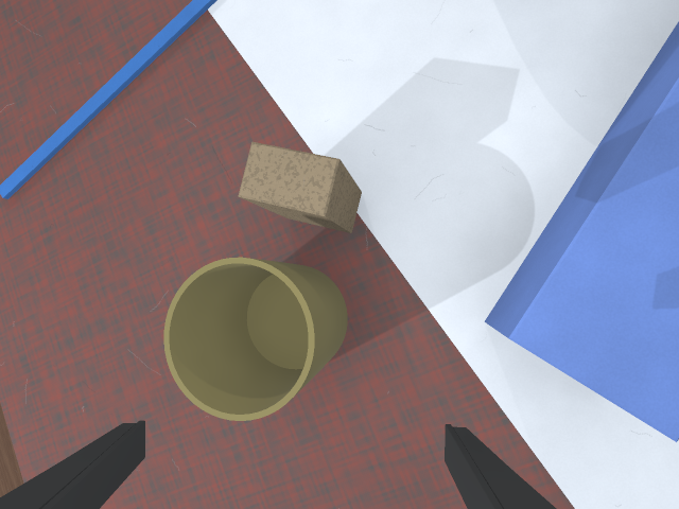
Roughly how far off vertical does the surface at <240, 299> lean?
1 deg

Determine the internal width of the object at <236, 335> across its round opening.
2 in

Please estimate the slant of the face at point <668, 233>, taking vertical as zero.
90 deg

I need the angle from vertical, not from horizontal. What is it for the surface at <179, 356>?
0 deg

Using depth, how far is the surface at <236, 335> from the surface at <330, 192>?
4 in

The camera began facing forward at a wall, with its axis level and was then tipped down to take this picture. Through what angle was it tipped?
78 deg

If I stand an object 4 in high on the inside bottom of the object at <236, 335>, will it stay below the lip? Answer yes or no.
no

